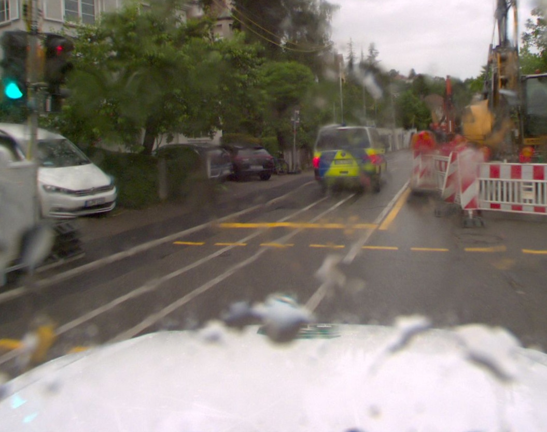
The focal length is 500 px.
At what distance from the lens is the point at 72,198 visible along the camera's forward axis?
33.2 feet

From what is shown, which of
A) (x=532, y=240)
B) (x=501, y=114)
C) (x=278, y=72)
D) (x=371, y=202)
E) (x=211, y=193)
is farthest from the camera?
(x=278, y=72)

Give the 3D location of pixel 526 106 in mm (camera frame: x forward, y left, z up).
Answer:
(12550, -6571, 2800)

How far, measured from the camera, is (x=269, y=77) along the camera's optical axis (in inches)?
1001

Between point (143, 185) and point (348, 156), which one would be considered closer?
point (143, 185)

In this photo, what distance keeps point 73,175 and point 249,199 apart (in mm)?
4622

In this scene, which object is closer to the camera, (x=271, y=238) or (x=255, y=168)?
(x=271, y=238)

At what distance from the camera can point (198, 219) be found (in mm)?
10212

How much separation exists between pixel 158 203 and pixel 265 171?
291 inches

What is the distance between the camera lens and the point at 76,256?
705 cm

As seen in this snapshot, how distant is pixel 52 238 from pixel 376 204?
727cm

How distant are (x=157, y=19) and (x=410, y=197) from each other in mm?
7567

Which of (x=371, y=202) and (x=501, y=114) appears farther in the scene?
(x=501, y=114)

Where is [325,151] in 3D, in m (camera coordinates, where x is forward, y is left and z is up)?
(13.91, -1.45, 1.81)

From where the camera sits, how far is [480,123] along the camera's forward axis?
1332cm

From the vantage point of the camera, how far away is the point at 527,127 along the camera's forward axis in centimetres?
1257

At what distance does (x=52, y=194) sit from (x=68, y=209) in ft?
2.02

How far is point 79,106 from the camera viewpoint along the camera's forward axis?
12082 millimetres

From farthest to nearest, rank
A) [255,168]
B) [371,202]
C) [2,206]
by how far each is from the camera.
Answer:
[255,168], [371,202], [2,206]

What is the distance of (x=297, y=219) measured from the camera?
9.98m

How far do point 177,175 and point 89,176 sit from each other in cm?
310

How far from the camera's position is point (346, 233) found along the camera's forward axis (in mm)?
8204

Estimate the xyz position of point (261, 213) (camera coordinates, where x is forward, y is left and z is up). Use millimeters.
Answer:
(11313, 258, 107)
